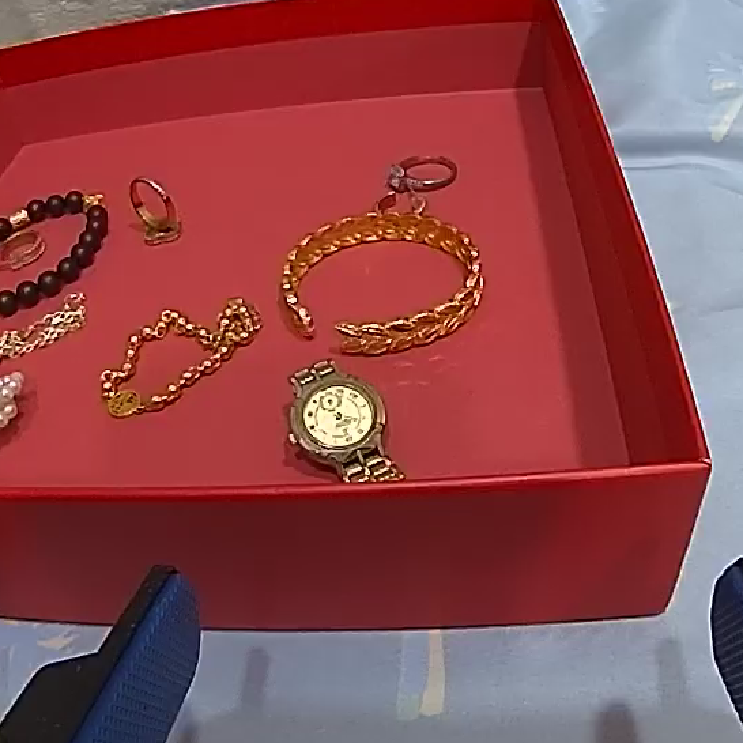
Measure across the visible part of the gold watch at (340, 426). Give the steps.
Physical span ≈ 2.3 cm
Edge pixels: (290, 440), (384, 414)
Apparent span = √((384 − 290)² + (440 − 414)²) = 98 px
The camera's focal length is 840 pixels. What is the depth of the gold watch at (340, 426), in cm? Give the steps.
Distance = focal length × physical span / apparent span = 840 × 2.3 / 98 = 19.7 cm
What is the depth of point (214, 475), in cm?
19.9
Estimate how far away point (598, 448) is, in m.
0.20
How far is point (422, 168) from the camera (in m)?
0.29
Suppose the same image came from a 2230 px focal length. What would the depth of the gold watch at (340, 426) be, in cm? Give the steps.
Distance = focal length × physical span / apparent span = 2230 × 2.3 / 98 = 52.3 cm
